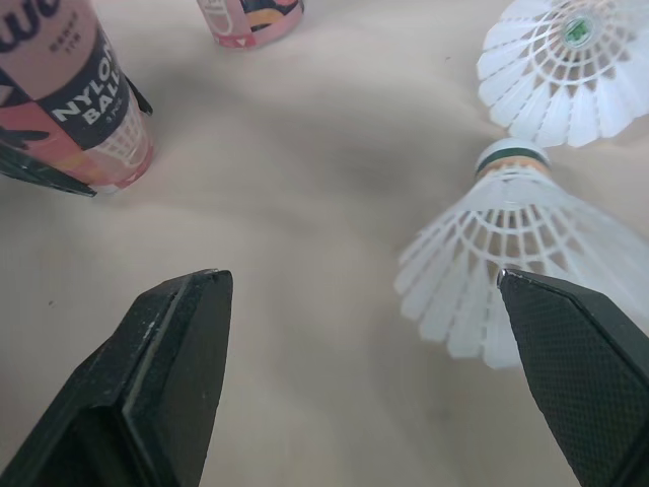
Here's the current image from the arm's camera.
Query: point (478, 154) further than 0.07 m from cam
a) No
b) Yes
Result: b
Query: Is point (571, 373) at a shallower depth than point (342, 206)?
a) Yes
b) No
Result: a
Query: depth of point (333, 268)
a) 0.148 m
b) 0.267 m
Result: a
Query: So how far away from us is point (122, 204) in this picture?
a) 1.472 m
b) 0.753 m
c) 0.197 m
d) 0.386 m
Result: c
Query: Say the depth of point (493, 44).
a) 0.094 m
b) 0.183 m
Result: b
